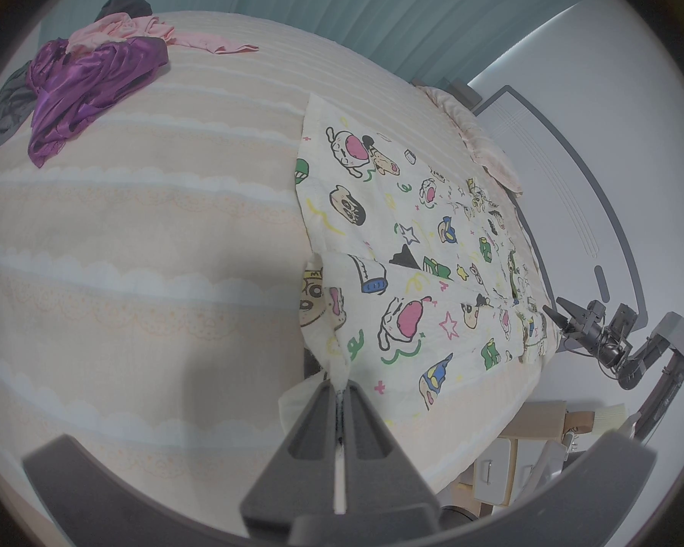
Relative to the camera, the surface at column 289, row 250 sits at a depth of 12.9cm.
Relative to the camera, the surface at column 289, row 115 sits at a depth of 18.7cm.
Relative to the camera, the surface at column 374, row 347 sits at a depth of 10.2cm.
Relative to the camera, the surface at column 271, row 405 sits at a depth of 8.9cm.
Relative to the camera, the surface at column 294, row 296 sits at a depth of 11.9cm.
